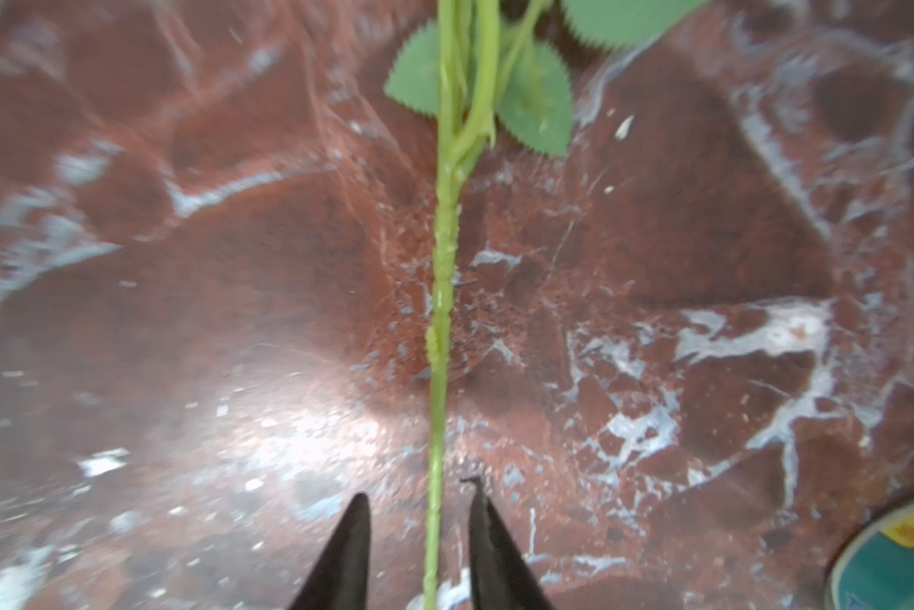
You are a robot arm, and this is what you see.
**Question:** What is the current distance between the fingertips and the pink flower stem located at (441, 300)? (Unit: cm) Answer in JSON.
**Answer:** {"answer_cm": 5.5}

